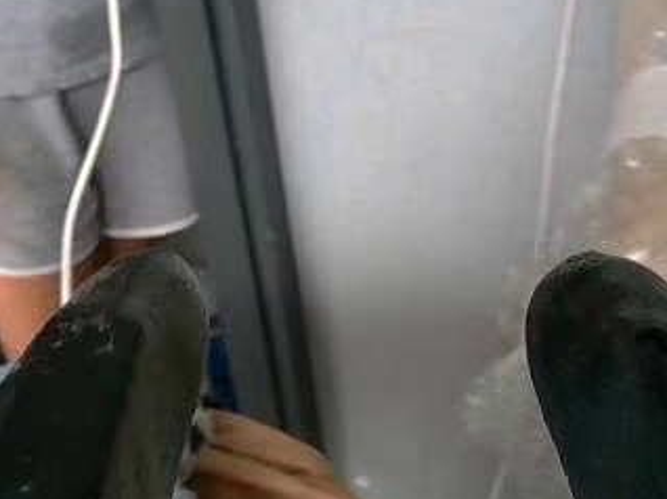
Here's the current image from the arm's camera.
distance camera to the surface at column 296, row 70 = 0.786 m
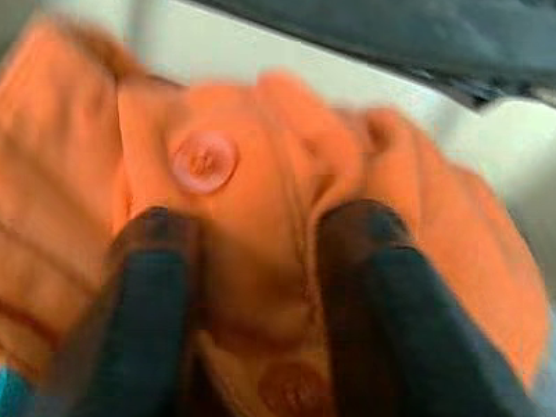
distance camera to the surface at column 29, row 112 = 0.105 m
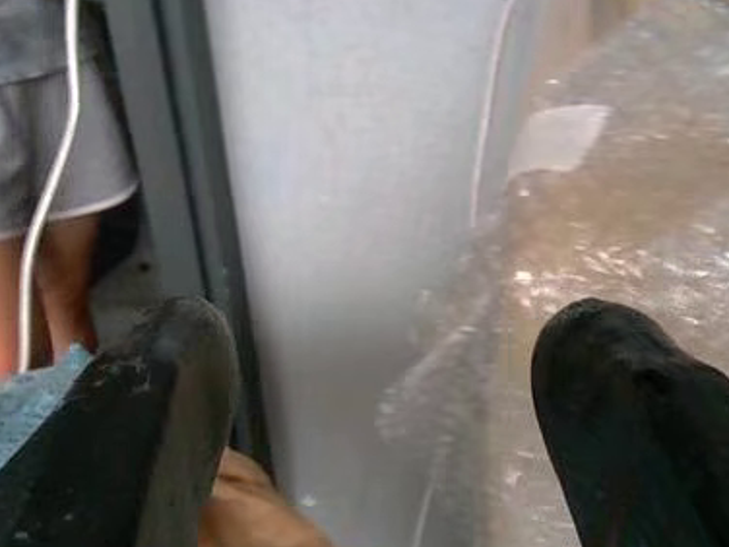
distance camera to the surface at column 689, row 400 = 0.073 m
